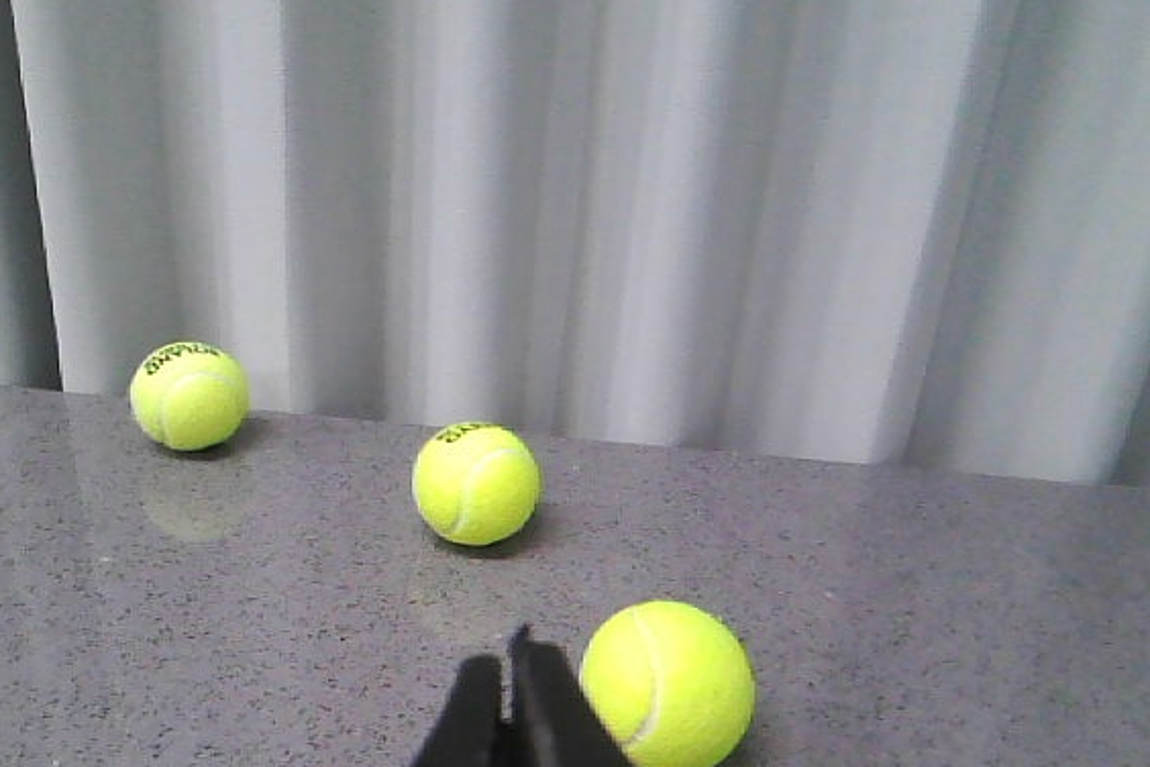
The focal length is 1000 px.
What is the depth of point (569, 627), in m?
0.487
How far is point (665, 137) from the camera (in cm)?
61.4
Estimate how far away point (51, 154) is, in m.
0.639
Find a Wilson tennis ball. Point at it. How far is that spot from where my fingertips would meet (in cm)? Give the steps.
Where the fingertips would meet: pixel (520, 725), depth ~ 11.7 cm
Wilson tennis ball: pixel (667, 678), depth ~ 36.9 cm
Forward = object depth - fingertip depth = 36.9 - 11.7 = 25.2 cm
Right of the fingertips ~ 6.0 cm
Down from the fingertips ~ 5.2 cm
Total distance = sqrt(forward**2 + right**2 + down**2) = sqrt(25.2**2 + 6.0**2 + 5.2**2) = 26.4 cm
